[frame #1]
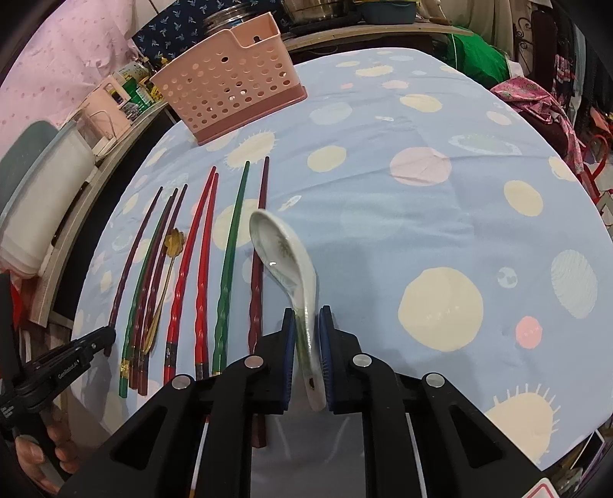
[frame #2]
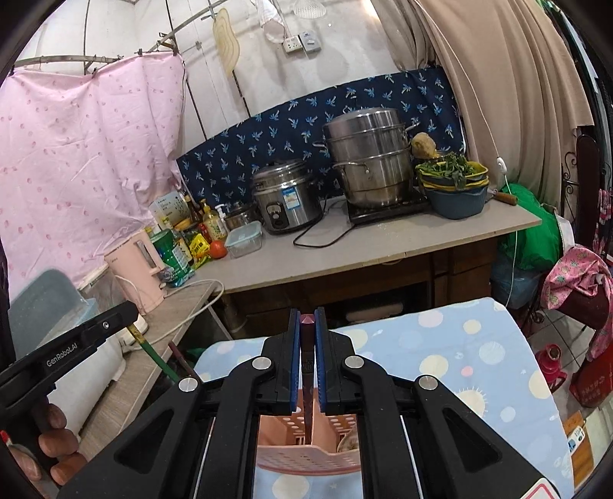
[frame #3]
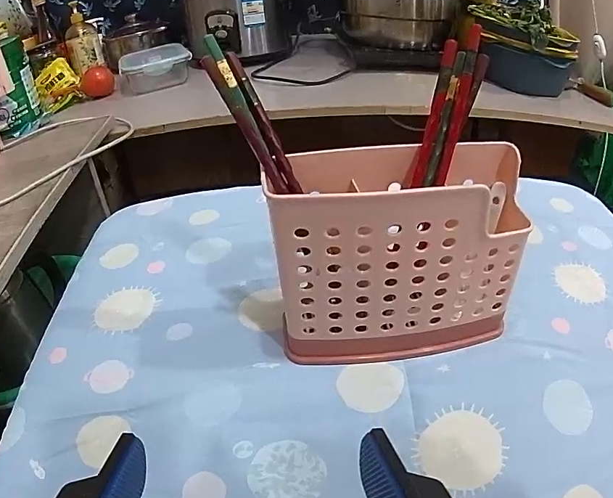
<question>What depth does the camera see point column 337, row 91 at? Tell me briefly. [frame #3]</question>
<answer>Looks like 75.9 cm.</answer>
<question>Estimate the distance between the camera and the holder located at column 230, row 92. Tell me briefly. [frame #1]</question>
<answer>Roughly 25.0 cm from the viewpoint.</answer>
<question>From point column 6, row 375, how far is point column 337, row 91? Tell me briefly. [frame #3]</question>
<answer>Straight line: 70.5 cm.</answer>
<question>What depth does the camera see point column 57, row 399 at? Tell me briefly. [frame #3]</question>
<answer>Depth: 30.9 cm.</answer>
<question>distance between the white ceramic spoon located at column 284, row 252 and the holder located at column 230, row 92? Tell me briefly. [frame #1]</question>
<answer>26.0 cm</answer>
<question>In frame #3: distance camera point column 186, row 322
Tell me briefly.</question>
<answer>Looks like 37.6 cm.</answer>
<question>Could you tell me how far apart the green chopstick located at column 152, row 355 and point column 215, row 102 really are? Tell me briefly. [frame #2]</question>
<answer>129.6 cm</answer>
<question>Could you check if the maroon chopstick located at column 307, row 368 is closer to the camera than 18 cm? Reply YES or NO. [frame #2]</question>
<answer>YES</answer>
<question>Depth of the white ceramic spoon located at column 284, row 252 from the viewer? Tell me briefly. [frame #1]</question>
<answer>About 14.2 cm from the camera.</answer>
